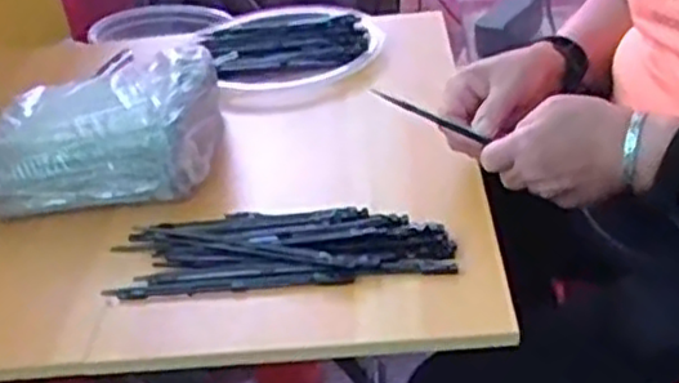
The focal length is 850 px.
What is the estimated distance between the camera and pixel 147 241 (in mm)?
677

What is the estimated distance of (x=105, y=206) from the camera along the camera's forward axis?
0.726 meters

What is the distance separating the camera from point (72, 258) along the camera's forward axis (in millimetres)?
688

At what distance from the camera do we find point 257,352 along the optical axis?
22.92 inches

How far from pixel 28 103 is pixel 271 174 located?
22.8 centimetres

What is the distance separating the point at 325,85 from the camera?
36.87 inches

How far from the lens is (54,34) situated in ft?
4.519

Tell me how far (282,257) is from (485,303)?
0.154 meters

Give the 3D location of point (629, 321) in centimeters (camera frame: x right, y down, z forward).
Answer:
(24.8, 11.1, 72.0)

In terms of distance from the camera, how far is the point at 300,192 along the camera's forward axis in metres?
0.771

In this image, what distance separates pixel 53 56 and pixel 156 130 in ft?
1.623

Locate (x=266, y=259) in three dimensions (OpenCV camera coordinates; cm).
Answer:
(-5.5, 5.2, 64.2)

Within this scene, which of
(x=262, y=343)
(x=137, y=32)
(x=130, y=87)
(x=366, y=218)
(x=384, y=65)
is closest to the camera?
(x=262, y=343)

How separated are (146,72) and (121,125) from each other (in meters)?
0.091

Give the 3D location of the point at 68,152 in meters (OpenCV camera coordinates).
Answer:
(-0.224, -0.032, 0.706)

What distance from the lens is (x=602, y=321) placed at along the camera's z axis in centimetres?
74.0

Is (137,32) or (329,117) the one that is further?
(137,32)

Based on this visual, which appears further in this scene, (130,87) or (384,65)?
(384,65)

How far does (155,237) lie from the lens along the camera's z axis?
0.676 metres

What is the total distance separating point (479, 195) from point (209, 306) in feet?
0.775

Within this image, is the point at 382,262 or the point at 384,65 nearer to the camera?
the point at 382,262

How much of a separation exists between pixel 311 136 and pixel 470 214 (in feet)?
0.708

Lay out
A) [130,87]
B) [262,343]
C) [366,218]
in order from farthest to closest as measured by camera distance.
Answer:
[130,87] → [366,218] → [262,343]
